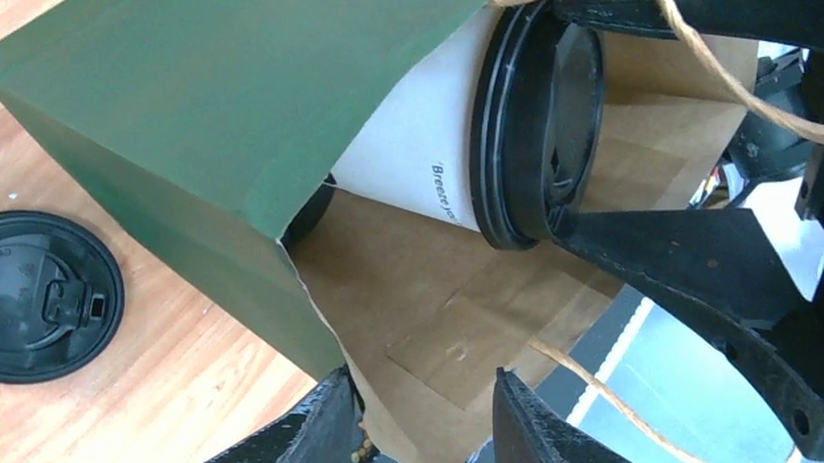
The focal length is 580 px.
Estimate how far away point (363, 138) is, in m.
0.197
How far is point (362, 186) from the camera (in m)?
0.215
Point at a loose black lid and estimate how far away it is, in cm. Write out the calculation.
Position in the image: (20, 297)
Edge pixels: (19, 211), (19, 384)
Apparent size = 384 - 211 = 173 px
Physical size ≈ 9.2 cm
Distance from the camera = focal length × physical size / apparent size = 580 × 9.2 / 173 = 30.8 cm
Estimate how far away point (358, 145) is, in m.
0.200
